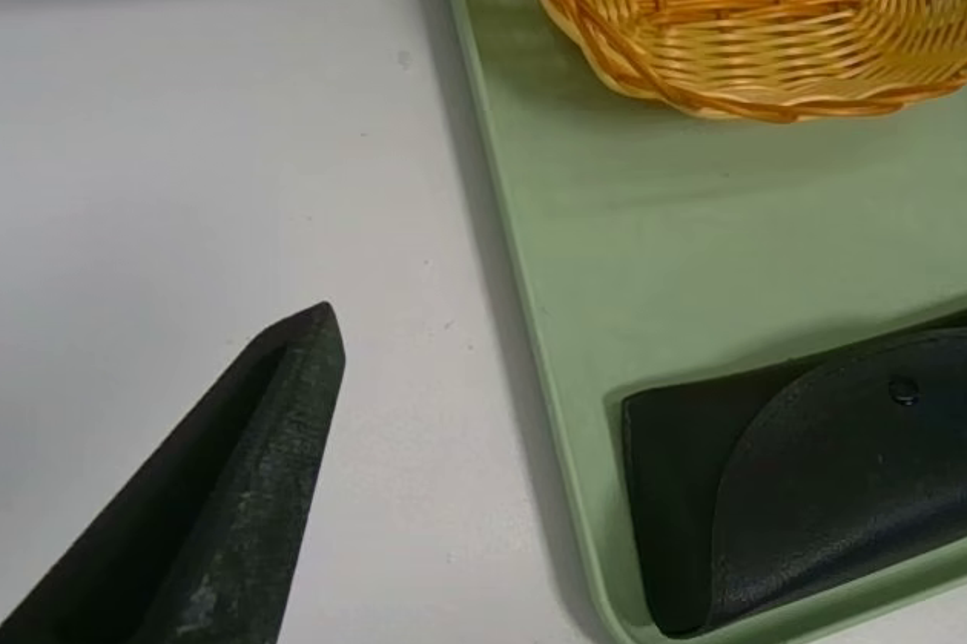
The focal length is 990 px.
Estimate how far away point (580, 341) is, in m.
0.303
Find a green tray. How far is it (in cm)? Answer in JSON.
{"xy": [729, 247], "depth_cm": 32.5}
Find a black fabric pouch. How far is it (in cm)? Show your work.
Pixel: (818, 465)
Opposite edges: (817, 355), (891, 564)
Span in pixels = √((891 − 817)² + (564 − 355)²) = 222 px
Physical span ≈ 6.5 cm
Distance from the camera = focal length × physical span / span in pixels = 990 × 6.5 / 222 = 29.0 cm
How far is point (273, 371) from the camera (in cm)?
10.5
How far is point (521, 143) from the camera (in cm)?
30.5
